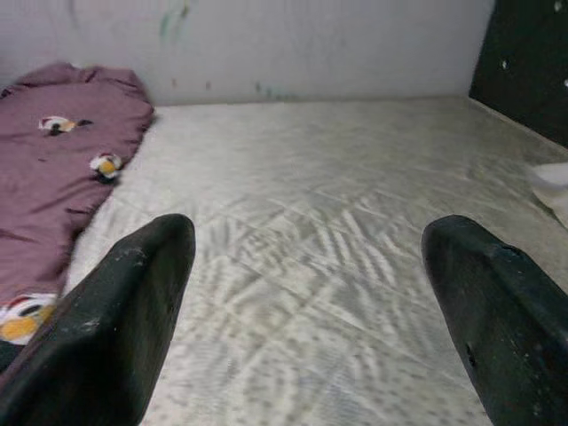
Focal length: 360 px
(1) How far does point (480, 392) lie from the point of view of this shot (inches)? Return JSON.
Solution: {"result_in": 3.0}
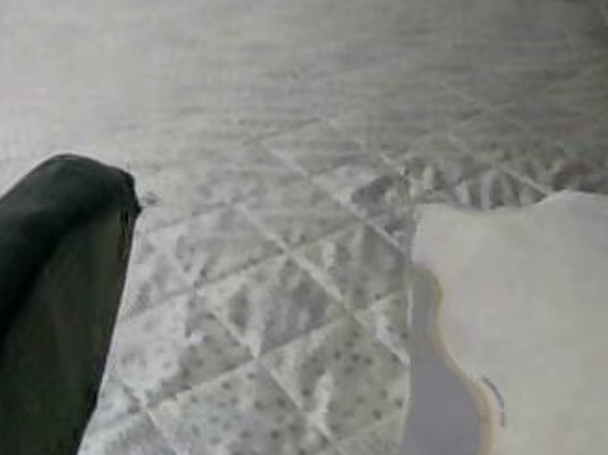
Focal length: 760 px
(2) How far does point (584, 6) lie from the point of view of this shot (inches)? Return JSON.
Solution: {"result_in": 46.7}
